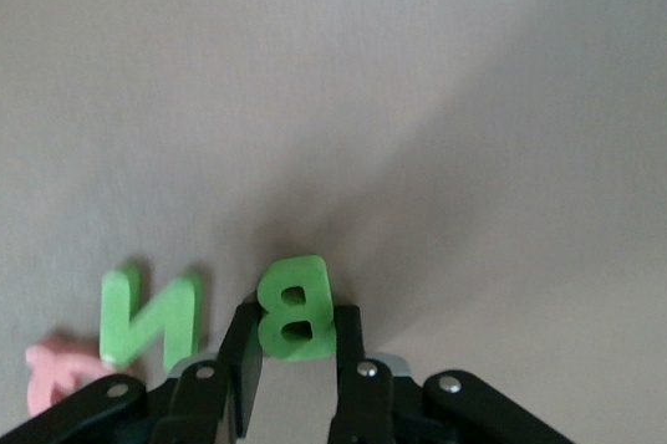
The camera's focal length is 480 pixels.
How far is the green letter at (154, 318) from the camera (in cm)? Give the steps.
Actual size ≈ 3.1 cm
Opposite edges: (100, 315), (200, 321)
Size in the image = √((200 - 100)² + (321 - 315)²) = 100 px
Depth = focal length · actual size / size in the image = 480 · 3.1 / 100 = 14.9 cm
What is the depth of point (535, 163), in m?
0.150
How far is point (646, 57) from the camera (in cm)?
14.4
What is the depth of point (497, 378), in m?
0.160
